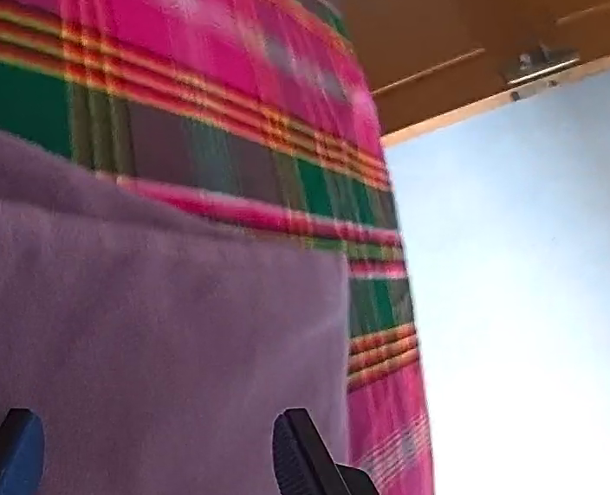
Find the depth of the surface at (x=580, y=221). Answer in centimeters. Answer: Its depth is about 124.1 centimeters.
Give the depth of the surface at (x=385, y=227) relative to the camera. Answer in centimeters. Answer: Estimated at 43.8 centimeters.
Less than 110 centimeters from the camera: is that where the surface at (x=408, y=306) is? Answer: yes
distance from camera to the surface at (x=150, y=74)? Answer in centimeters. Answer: It's 22.4 centimeters away.
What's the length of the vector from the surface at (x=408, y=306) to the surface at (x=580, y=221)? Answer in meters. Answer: About 1.024 meters apart.
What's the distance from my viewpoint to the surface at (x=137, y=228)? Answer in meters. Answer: 0.151 meters or so.
